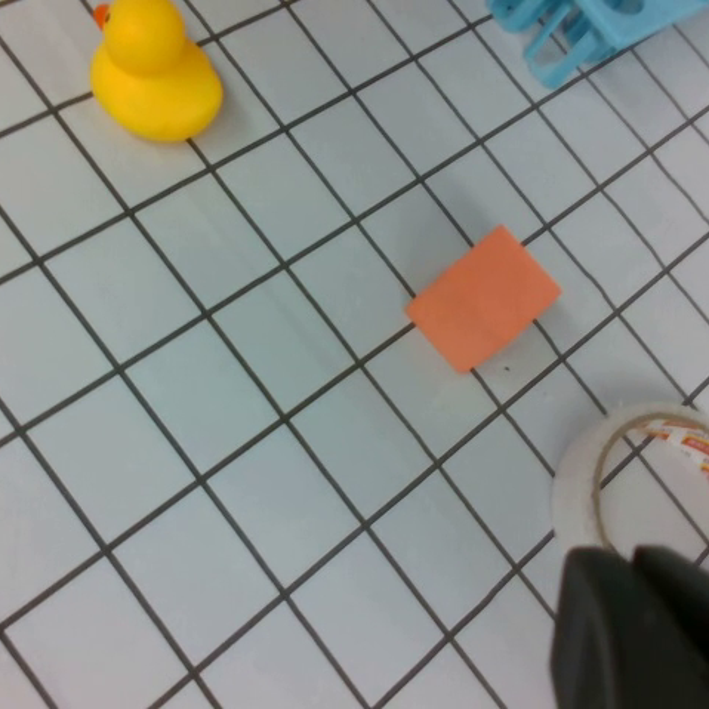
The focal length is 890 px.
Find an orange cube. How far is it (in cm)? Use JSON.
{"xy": [496, 290], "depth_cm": 33.1}
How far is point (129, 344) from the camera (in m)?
0.317
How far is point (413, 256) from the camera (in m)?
0.369
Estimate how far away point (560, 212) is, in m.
0.402
